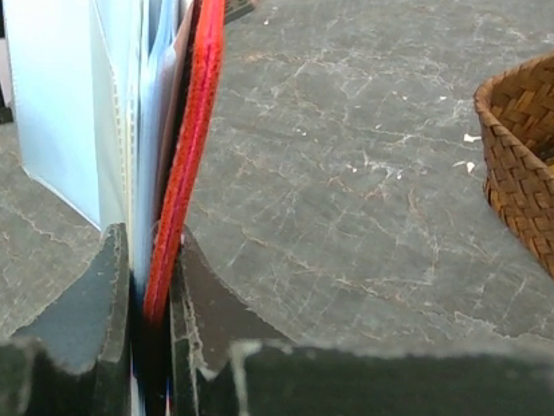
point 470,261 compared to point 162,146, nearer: Point 162,146.
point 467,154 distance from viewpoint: 40.1 cm.
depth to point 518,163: 30.0 cm.
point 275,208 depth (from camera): 42.3 cm.
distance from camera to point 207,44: 8.5 cm.
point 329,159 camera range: 43.8 cm.
